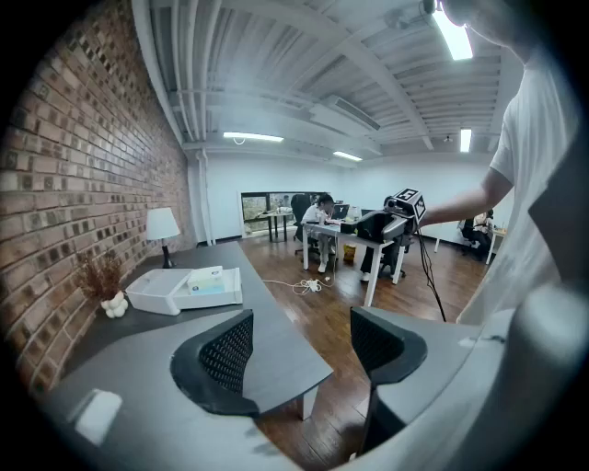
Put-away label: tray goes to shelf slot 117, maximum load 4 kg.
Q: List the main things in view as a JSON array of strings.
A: ["brick wall", "table lamp", "white tray", "dried flowers", "desks", "black chairs", "people", "handheld device", "ceiling lights", "wooden floor"]
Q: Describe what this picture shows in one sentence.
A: A fisheye view of an office with a brick wall, grey desks and black chairs, where a person in a white top stands on the right holding a device and others sit at desks in the background.
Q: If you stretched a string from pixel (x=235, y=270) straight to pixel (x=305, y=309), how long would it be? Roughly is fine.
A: 1014 millimetres
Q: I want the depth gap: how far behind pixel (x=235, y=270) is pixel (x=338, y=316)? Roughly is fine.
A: 629 millimetres
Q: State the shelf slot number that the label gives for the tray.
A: The label gives shelf slot 117 for the tray.
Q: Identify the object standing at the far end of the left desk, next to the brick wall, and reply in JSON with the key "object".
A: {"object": "table lamp with a white shade"}
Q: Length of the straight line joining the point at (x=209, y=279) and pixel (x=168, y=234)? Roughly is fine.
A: 483 millimetres
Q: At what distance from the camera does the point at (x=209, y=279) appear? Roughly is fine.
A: 438 millimetres
